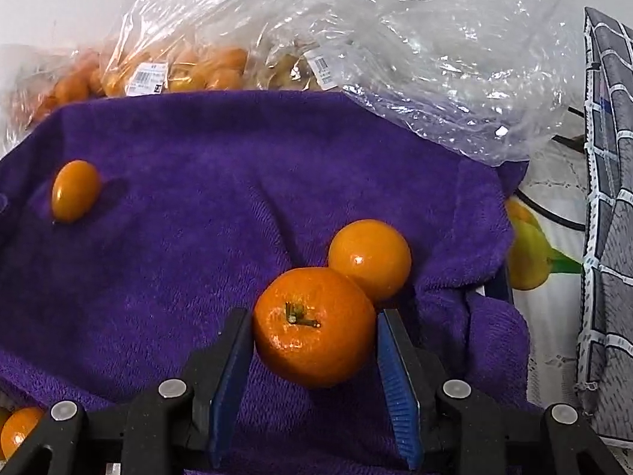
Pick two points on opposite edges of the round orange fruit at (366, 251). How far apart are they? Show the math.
Actual size: about 3.3 cm
Edges: (340, 230), (405, 283)
Size in pixels = sqrt((405 - 340)^2 + (283 - 230)^2) = 84 px
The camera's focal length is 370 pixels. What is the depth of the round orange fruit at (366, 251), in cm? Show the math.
Depth = focal length * actual size / size in pixels = 370 * 3.3 / 84 = 14.5 cm
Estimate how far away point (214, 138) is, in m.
0.245
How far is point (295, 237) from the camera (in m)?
0.180
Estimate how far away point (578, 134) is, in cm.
23.5
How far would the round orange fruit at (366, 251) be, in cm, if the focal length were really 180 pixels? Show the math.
Depth = focal length * actual size / size in pixels = 180 * 3.3 / 84 = 7.1 cm
